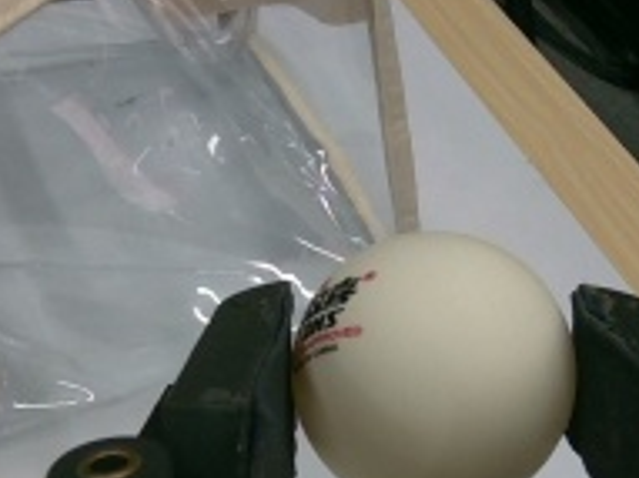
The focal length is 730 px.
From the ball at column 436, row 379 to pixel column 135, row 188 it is 31 cm.
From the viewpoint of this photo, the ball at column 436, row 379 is 8 cm away.
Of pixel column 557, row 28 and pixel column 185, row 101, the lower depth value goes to pixel column 185, row 101.
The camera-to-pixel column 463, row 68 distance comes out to 50 cm.
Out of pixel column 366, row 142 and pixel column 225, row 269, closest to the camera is pixel column 225, row 269.
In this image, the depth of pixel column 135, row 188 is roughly 37 cm.
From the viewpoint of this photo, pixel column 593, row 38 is 155 cm away.
